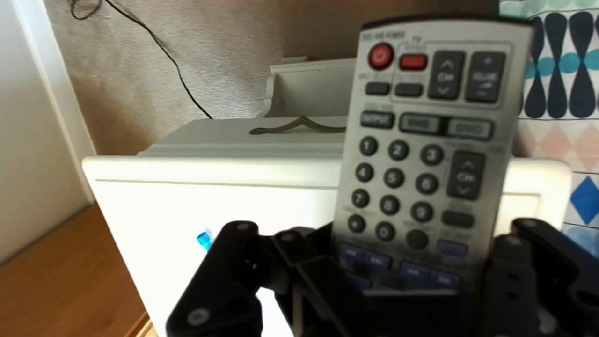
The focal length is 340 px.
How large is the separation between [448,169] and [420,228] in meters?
0.020

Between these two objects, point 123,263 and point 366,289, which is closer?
point 366,289

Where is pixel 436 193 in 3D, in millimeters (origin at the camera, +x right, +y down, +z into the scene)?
(39, 6, 100)

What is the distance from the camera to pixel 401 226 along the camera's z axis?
0.107 m

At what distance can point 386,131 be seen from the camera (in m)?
0.107

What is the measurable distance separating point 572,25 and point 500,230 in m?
0.188

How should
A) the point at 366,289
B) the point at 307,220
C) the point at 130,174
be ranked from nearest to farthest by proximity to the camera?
the point at 366,289 → the point at 307,220 → the point at 130,174

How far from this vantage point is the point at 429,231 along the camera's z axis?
0.102 m

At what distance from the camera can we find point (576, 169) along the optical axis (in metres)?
0.296

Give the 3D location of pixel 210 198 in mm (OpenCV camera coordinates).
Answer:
(-91, 27, 340)

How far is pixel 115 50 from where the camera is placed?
1109 millimetres

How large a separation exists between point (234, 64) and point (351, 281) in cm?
101.8

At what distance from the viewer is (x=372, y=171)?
0.362 ft

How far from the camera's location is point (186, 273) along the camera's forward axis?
1.343ft

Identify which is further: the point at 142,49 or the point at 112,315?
the point at 142,49

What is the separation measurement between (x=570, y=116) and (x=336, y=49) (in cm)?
70.9

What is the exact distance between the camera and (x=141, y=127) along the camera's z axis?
1205 mm

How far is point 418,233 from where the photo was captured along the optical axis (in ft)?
0.339

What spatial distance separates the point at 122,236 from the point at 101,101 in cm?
98.3

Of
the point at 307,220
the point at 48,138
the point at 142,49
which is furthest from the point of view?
the point at 48,138

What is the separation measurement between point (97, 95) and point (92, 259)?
1.860 ft

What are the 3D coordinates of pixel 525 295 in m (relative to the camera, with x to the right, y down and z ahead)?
(0.053, 0.030, 0.082)

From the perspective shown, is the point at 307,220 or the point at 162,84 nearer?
the point at 307,220
